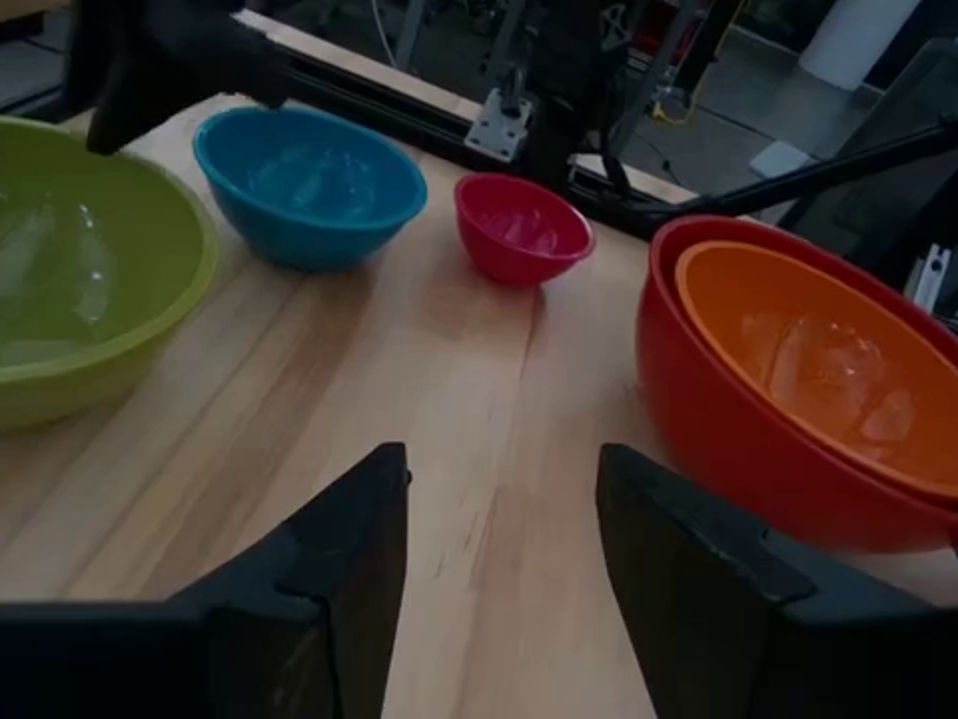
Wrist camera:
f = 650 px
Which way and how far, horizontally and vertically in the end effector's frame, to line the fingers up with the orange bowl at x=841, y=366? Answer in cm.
right by 25.4 centimetres, down by 9.7 centimetres
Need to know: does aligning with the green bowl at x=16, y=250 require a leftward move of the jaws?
yes
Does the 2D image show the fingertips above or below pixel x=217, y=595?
above
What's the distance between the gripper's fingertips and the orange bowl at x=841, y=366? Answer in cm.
42.1 centimetres
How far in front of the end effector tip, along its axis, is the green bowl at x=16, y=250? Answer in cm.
24.3 centimetres
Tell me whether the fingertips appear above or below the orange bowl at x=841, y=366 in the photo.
below
